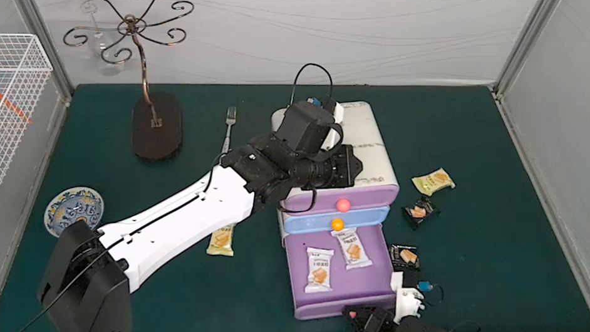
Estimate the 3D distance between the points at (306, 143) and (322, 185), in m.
0.11
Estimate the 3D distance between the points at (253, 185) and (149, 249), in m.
0.14
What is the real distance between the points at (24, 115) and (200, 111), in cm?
48.6
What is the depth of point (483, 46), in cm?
116.5
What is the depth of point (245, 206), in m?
0.56
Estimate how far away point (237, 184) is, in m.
0.55
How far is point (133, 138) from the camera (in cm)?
109.6
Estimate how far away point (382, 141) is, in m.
0.85
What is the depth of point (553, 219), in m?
1.05
